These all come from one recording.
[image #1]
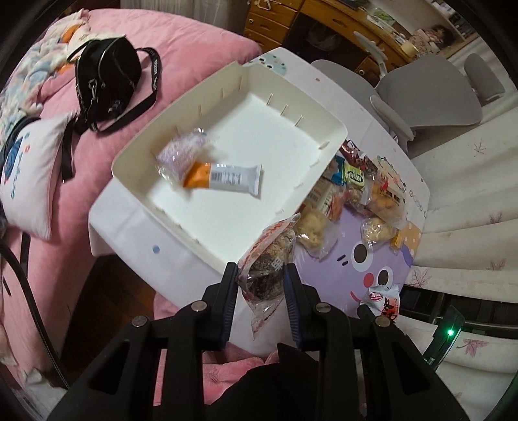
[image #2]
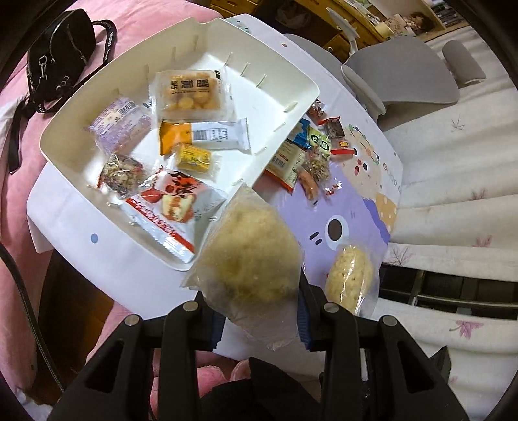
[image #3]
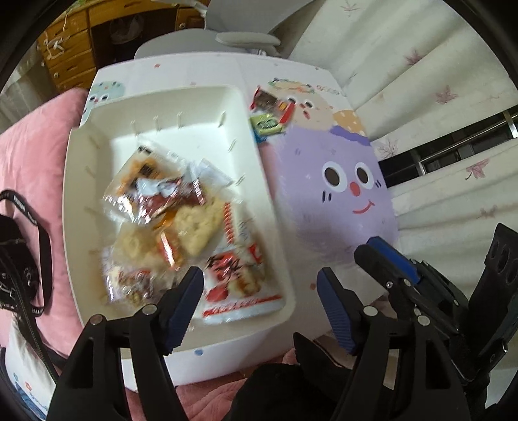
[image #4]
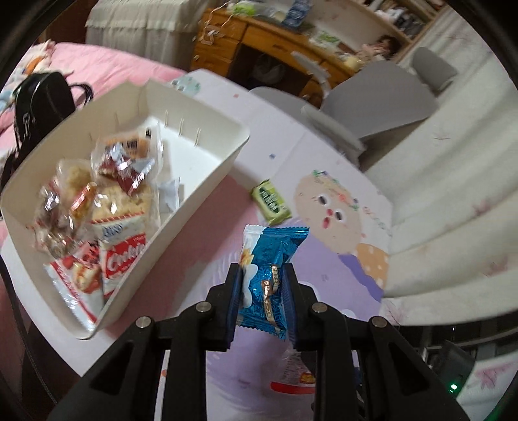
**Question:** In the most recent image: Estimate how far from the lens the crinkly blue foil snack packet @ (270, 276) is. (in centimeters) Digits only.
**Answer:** 11

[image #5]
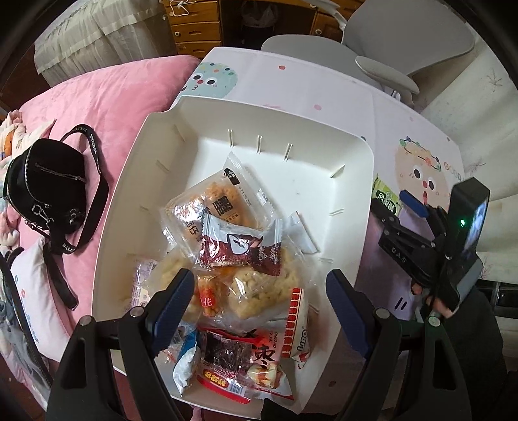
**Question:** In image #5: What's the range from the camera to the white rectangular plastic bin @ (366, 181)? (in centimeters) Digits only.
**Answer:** 18

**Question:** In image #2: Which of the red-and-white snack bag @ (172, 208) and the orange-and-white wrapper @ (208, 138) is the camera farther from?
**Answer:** orange-and-white wrapper

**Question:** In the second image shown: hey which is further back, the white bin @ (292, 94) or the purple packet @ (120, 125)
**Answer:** white bin

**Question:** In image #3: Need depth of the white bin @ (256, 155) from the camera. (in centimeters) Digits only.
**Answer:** 23

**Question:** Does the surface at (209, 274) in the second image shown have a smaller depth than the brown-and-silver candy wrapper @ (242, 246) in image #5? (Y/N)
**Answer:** Y

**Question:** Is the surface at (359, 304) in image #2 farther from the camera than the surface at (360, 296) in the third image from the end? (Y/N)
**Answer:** N

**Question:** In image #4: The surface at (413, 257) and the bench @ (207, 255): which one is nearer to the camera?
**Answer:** bench @ (207, 255)

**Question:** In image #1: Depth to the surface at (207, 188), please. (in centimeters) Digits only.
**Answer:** 33

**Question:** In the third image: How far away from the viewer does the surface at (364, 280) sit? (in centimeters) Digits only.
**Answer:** 36

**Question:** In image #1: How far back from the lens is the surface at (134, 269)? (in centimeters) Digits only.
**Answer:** 29

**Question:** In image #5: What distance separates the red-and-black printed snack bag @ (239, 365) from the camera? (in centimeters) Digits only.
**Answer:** 16

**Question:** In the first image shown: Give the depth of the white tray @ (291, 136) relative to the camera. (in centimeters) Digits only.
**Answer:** 38

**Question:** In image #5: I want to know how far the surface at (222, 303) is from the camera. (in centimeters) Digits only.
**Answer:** 19

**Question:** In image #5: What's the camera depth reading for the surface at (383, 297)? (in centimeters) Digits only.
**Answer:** 24

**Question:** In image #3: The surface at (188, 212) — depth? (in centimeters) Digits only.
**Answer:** 23

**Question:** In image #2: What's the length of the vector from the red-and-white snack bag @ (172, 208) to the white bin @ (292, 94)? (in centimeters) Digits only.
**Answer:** 27

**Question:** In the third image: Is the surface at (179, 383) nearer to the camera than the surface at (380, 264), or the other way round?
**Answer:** surface at (380, 264)

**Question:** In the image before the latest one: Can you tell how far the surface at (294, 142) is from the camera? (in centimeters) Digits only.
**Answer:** 42

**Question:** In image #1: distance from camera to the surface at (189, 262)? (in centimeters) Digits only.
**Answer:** 31

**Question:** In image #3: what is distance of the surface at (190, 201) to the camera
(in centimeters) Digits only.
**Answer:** 23

